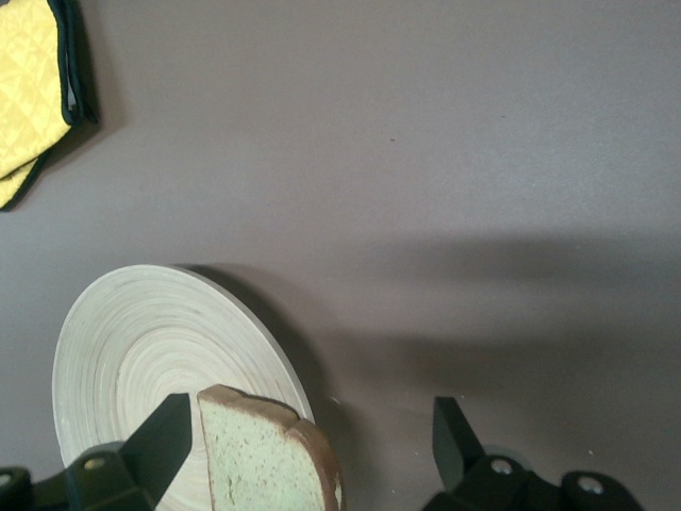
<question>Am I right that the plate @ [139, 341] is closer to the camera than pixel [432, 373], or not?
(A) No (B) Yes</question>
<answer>A</answer>
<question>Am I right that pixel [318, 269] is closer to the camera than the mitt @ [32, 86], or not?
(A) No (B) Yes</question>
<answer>B</answer>
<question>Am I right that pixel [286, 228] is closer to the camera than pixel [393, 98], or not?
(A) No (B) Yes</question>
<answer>A</answer>
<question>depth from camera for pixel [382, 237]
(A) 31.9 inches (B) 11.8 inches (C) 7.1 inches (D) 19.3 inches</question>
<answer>B</answer>
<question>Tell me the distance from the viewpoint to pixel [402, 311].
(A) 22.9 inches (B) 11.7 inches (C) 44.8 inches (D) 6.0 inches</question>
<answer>B</answer>
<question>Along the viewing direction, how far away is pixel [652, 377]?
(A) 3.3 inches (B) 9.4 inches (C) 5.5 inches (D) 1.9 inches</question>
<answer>B</answer>
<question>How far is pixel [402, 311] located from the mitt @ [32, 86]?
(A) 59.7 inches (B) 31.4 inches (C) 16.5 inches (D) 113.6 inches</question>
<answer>C</answer>
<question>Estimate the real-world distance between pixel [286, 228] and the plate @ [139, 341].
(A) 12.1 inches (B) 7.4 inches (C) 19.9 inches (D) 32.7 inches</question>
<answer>B</answer>
